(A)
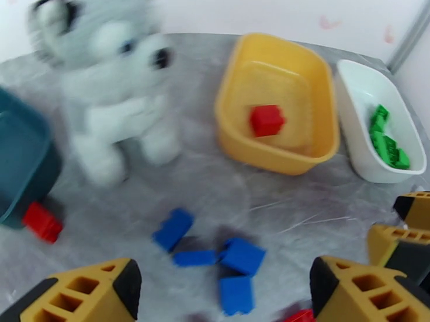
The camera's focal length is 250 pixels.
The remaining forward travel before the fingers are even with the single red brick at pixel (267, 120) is 25 centimetres.
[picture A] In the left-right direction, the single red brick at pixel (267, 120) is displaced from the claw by 5 centimetres right.
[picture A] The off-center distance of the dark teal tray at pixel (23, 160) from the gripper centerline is 30 centimetres left.
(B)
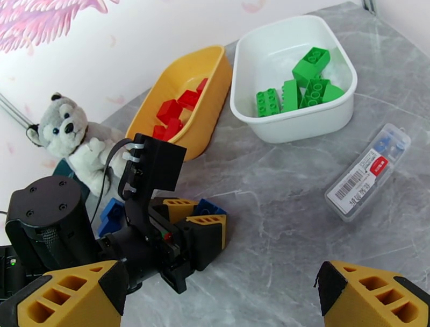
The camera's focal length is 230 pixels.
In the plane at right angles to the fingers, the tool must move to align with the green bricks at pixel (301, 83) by 12 centimetres right and 5 centimetres up.
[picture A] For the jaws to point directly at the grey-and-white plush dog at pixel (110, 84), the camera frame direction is up.
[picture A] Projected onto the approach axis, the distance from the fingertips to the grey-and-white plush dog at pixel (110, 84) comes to 11 centimetres.
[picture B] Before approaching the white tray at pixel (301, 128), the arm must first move 9 centimetres right and 1 centimetre up.
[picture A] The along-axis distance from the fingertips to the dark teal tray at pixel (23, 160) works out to 17 centimetres.
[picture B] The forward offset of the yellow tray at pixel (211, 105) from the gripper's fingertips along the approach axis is 29 centimetres.
